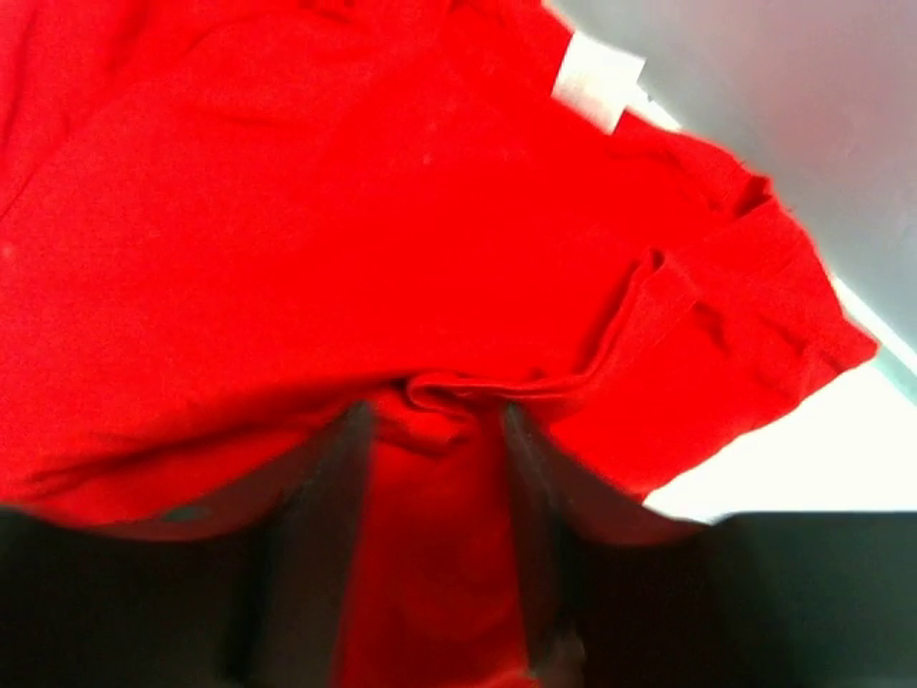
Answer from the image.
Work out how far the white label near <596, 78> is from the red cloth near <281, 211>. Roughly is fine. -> 0.12 metres
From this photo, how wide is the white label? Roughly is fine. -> 0.03 metres
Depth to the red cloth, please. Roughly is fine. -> 0.17 metres
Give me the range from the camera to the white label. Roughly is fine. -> 0.19 metres
